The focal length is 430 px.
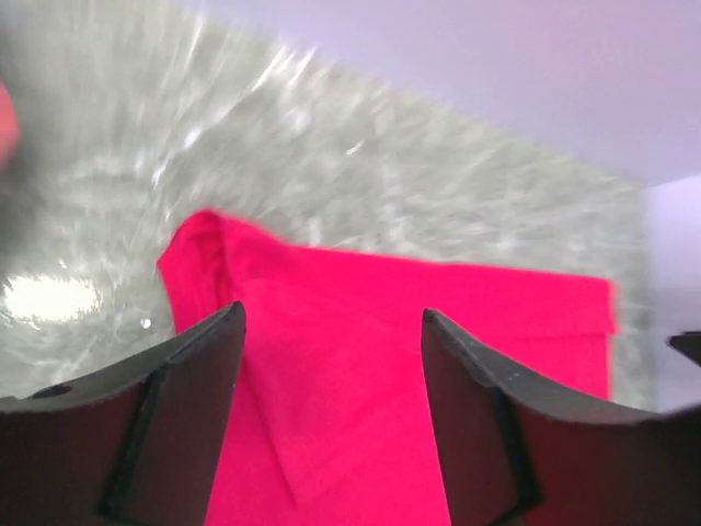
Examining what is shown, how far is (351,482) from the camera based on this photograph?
0.392 meters

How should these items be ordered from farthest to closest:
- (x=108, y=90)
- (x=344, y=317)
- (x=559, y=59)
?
(x=559, y=59) → (x=344, y=317) → (x=108, y=90)

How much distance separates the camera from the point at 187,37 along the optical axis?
1.212ft

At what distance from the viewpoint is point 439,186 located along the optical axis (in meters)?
0.504

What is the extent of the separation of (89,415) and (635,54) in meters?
0.548

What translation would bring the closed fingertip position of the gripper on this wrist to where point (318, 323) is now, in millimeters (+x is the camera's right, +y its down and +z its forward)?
(-22, 36, 247)

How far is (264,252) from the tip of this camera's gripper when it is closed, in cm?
23.1

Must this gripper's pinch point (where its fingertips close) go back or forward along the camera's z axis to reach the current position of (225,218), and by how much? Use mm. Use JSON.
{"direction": "forward", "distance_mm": 201}

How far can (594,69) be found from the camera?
0.455 m

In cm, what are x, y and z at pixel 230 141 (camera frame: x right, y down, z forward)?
(-10.5, -11.0, 37.9)

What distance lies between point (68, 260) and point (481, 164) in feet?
1.508

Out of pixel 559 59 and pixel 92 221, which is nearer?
pixel 92 221

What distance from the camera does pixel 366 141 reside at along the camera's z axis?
456mm

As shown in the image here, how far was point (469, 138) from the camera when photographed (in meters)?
0.541

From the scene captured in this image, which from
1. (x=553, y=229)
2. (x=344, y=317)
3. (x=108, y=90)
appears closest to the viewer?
(x=108, y=90)

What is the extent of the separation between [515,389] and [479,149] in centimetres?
51.7

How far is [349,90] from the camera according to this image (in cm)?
45.2

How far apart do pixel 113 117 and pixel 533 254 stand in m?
0.513

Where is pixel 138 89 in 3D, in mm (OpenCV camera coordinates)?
(-170, -143, 344)

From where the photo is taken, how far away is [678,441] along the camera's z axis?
38 mm

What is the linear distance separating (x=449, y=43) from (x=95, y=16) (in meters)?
0.312

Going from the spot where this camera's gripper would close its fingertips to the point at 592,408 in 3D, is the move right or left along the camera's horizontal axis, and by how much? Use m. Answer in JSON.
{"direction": "right", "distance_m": 0.044}

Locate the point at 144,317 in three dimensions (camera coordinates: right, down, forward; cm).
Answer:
(-15.7, 4.0, 32.8)

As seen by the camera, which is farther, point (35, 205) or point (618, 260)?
point (618, 260)

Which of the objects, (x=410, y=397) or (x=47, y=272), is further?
(x=410, y=397)

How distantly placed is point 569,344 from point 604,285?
13.5cm

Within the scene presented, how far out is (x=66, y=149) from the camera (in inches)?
12.33
